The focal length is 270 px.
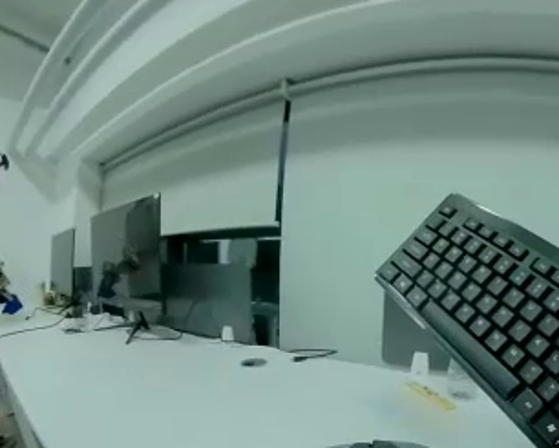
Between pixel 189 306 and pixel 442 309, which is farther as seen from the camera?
pixel 189 306

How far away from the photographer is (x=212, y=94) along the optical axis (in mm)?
1429

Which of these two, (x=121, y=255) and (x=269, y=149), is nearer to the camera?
(x=121, y=255)

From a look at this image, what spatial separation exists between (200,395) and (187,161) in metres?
1.392

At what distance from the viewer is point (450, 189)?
0.797 meters

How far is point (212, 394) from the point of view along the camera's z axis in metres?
0.498

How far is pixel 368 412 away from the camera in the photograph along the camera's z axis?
38.0 cm

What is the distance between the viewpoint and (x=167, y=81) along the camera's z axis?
161.6 centimetres

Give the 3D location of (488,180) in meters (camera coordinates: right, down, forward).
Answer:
(0.639, -0.179, 0.727)

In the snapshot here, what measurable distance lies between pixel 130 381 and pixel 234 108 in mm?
1264

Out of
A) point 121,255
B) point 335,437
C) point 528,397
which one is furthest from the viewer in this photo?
point 121,255

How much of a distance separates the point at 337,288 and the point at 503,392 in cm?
85.7

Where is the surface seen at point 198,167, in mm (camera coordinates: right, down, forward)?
(-437, -307, 1584)

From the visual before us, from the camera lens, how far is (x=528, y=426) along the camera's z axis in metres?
0.101

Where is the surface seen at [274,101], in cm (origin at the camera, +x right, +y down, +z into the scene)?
(-4.0, -56.6, 132.9)

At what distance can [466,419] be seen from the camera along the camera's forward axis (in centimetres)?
30.0

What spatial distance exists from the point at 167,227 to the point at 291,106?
96.3 cm

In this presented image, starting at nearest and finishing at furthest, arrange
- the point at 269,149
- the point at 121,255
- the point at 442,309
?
1. the point at 442,309
2. the point at 121,255
3. the point at 269,149

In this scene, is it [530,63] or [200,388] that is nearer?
[200,388]

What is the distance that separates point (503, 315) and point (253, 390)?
0.498m

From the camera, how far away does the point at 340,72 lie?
3.698 feet

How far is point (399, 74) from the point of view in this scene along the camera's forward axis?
3.204ft

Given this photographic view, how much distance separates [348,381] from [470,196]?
2.248ft
